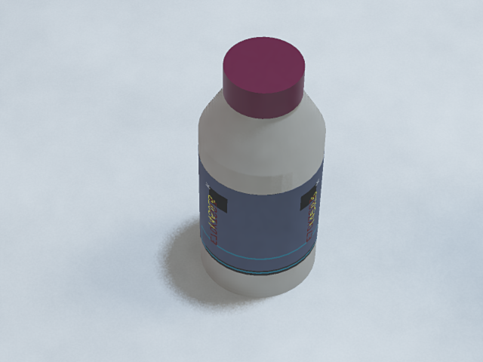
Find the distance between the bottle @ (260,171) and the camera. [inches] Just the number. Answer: 18.9
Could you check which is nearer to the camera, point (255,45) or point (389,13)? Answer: point (255,45)
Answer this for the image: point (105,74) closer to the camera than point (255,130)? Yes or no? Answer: no
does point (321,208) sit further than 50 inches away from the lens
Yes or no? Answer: no
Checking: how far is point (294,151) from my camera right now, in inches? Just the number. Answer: 19.0
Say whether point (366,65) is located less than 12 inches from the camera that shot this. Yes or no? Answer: no
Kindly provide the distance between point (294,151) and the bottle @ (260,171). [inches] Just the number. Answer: 0.6
